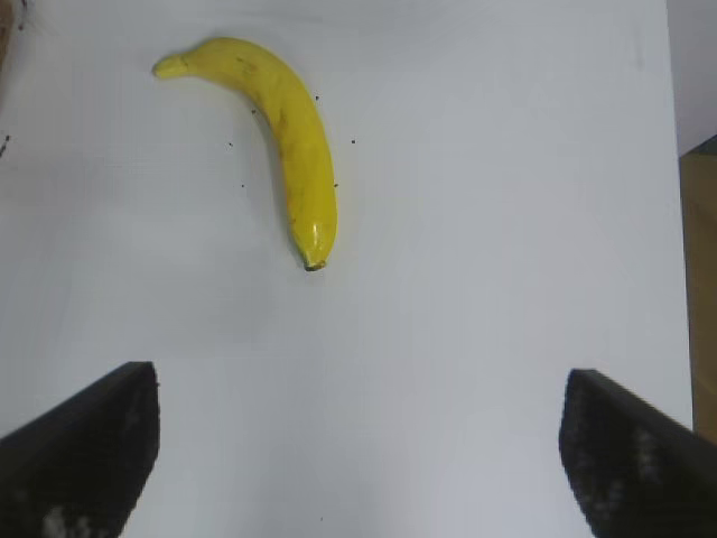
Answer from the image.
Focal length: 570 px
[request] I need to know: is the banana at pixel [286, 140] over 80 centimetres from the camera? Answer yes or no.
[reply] no
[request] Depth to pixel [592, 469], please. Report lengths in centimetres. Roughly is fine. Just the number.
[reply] 11
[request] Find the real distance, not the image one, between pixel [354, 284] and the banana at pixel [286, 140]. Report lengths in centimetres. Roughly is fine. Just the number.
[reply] 9
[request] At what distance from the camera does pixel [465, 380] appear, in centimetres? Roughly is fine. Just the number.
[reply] 35
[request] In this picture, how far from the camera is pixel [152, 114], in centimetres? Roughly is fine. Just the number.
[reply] 35
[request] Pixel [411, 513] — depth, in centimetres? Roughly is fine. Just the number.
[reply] 34
